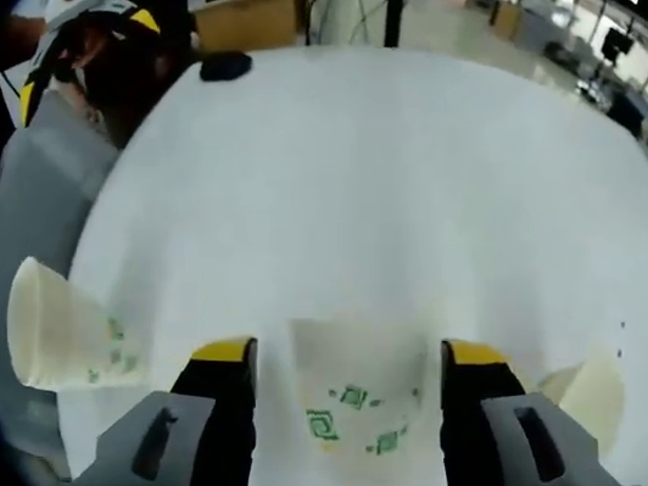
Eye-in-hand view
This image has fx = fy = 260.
distance camera to the paper cup at <352, 401>:
13.4 centimeters.
the surface at <134, 176> z-depth:
24.8 centimeters.
the surface at <504, 273> depth estimate:
17.9 centimeters.
the surface at <392, 176>/the surface at <362, 290> closer to camera:
The surface at <362, 290>.
foreground pick, the surface at <250, 98> vs the surface at <314, 389>:
The surface at <314, 389>.
camera depth of the surface at <458, 303>:
17.2 centimeters.
